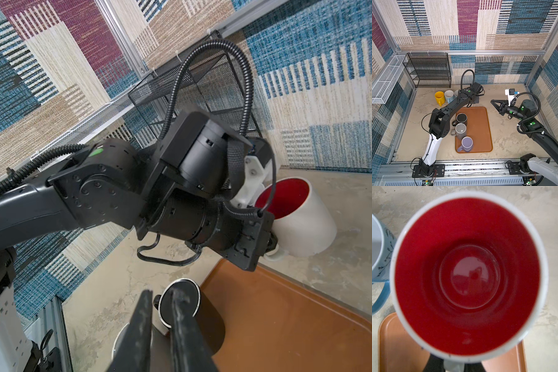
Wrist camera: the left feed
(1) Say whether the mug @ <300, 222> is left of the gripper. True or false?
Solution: false
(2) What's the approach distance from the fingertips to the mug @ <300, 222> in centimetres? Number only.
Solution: 16.1
